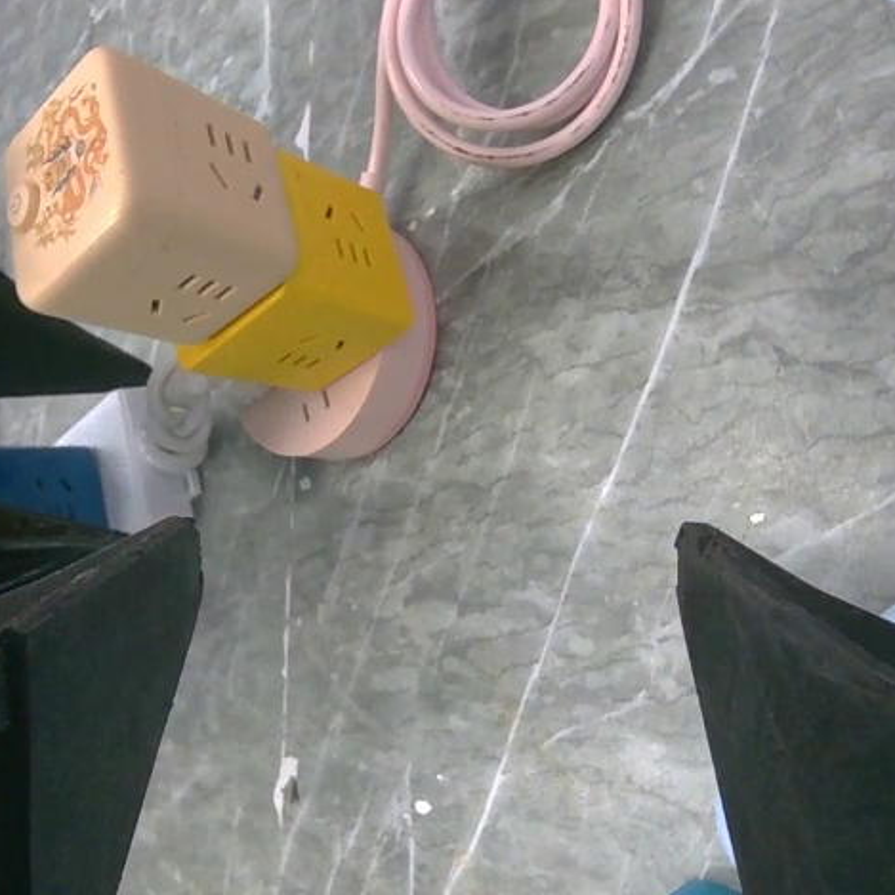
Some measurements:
Would the yellow cube adapter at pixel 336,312 have to shift left in the image to move horizontally toward the beige cube at pixel 151,226? Yes.
Taking x as the pixel column, increasing rightward, which object would argmax over x return: the yellow cube adapter or the beige cube at pixel 151,226? The yellow cube adapter.
